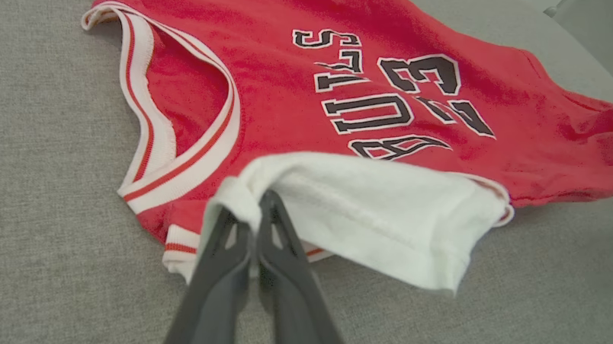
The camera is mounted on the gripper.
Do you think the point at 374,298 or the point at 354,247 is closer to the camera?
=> the point at 354,247
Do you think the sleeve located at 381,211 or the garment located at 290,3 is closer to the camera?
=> the sleeve
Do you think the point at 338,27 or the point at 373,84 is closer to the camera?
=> the point at 373,84
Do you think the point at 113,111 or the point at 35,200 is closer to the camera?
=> the point at 35,200
